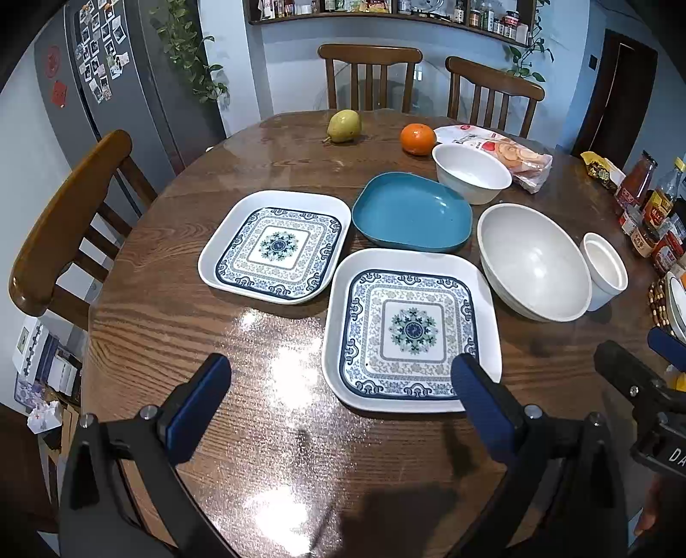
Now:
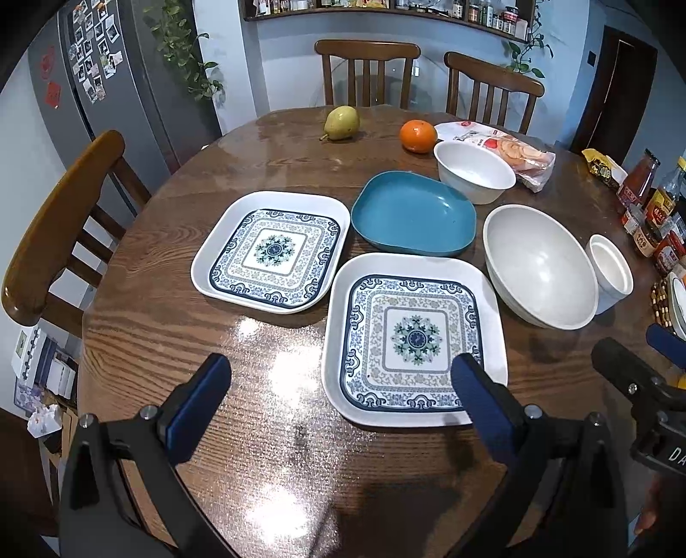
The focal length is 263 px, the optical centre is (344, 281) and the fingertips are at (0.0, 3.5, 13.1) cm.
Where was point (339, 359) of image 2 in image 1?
[339, 348]
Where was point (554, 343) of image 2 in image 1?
[549, 337]
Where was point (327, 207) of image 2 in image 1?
[329, 206]
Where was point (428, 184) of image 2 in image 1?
[426, 185]
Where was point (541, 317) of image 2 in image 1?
[536, 310]
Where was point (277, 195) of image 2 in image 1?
[281, 195]
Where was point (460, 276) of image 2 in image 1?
[456, 272]
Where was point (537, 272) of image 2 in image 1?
[531, 269]
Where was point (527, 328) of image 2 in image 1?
[521, 321]
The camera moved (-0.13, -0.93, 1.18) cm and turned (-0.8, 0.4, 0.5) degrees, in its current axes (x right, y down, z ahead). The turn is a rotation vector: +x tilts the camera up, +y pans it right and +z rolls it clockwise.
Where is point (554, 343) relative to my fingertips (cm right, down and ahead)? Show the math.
In image 1: (549, 337)
Lens distortion: too large to triangulate
Depth: about 20.1 cm
Right of the camera: about 21.6 cm
Down from the camera: about 6.4 cm
Offset = (right, down, depth) - fingertips = (21.6, 6.4, 20.1) - (0.0, 3.5, 13.1) = (21.6, 2.9, 7.0) cm
Between the fingers? no
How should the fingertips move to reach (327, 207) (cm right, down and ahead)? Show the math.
In image 1: (329, 206)
Lens distortion: small
Without the rotation = (329, 206) rotated by (0.8, -0.4, -0.5) degrees = (326, 202)
Shift in y = 202 - 207 = -5 px, too small to triangulate
Depth: about 28.7 cm
Right of the camera = (x - centre x) * depth / focal length = (327 - 344) * 28.7 / 263 = -1.9 cm
Down from the camera = (y - centre y) * depth / focal length = (207 - 281) * 28.7 / 263 = -8.1 cm
Offset = (right, down, depth) - fingertips = (-1.9, -8.1, 28.7) - (0.0, 3.5, 13.1) = (-1.9, -11.6, 15.6) cm
Between the fingers? no
